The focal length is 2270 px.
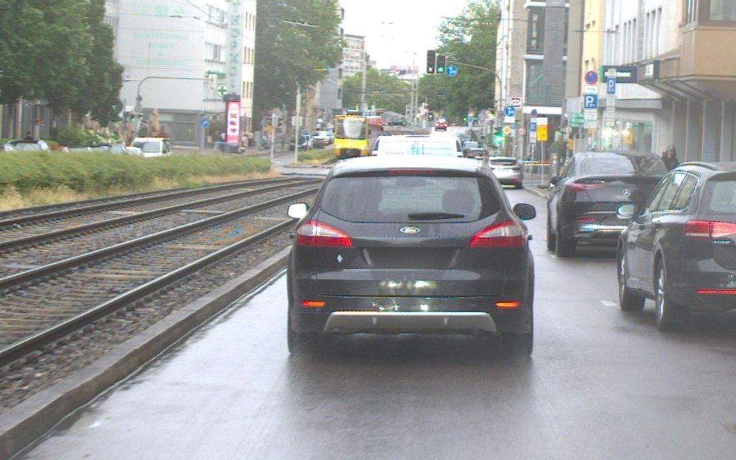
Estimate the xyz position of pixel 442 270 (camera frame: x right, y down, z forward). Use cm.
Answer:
(50, 27, 1544)

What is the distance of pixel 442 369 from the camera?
51.0 feet

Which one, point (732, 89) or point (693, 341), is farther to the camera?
point (732, 89)

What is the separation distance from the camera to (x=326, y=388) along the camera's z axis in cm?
1530

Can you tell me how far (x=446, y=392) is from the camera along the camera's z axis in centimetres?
1416

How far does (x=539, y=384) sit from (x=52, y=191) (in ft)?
107

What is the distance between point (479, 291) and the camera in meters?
15.5

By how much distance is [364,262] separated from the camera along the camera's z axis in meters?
15.5

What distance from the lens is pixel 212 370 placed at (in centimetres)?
1558

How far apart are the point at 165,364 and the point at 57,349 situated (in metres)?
1.26

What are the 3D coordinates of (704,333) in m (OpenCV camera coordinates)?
(2.77, 0.85, 18.71)

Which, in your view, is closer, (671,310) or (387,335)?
(387,335)

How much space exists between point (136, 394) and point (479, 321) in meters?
2.57

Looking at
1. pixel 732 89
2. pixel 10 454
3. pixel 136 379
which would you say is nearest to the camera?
pixel 10 454

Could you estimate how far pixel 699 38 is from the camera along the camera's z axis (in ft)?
186

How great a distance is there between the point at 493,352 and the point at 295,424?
321cm

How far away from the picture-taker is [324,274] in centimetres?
1560

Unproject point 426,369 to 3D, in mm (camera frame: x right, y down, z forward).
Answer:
(406, 946, 15555)

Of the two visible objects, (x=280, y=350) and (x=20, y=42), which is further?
(x=20, y=42)

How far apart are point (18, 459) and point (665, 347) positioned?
775 centimetres

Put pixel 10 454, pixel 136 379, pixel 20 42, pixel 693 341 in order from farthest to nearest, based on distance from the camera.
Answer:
pixel 20 42, pixel 693 341, pixel 136 379, pixel 10 454

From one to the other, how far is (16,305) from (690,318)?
655 cm

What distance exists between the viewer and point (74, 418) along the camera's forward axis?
1243 cm
